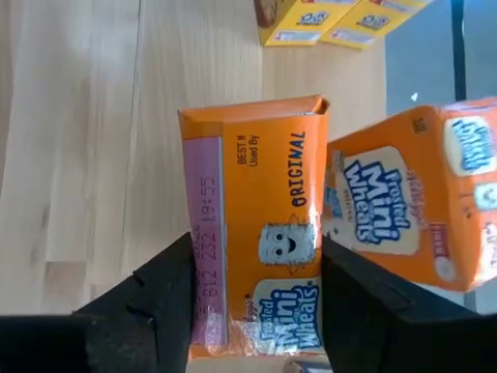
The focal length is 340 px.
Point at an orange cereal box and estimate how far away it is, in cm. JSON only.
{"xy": [429, 211], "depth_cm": 13.4}
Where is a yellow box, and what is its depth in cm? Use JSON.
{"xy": [295, 21], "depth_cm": 21.5}
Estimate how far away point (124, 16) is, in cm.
36.9
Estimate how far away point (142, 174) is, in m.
0.213
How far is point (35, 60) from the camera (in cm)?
34.0
